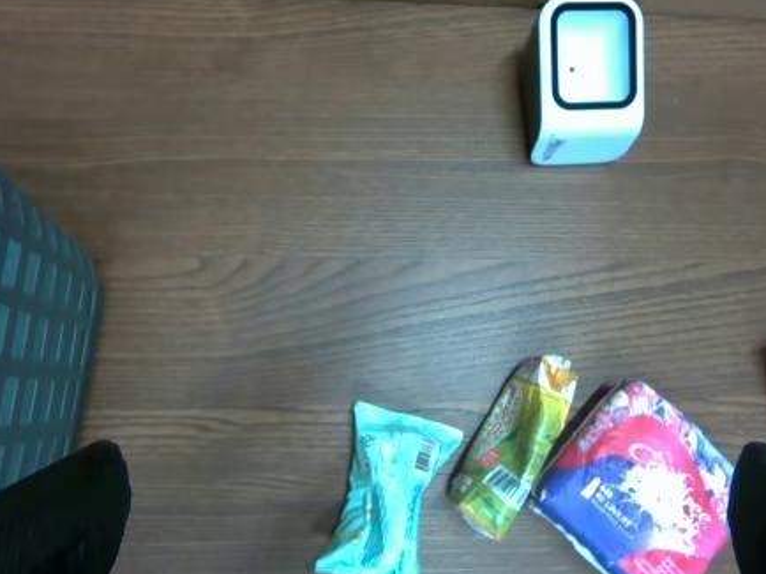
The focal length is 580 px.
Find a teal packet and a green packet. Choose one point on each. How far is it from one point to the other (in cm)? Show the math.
Teal packet: pixel (406, 445), depth ≈ 43.1 cm
Green packet: pixel (493, 483), depth ≈ 40.5 cm
Offset across the image ≈ 6.5 cm
Depth offset = 43.1 − 40.5 = 2.6 cm
Total distance = √(offset across the image² + depth offset²) = √(6.5² + 2.6²) = 7.0 cm
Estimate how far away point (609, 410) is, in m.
0.434
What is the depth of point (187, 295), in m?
0.471
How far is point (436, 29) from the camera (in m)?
0.547
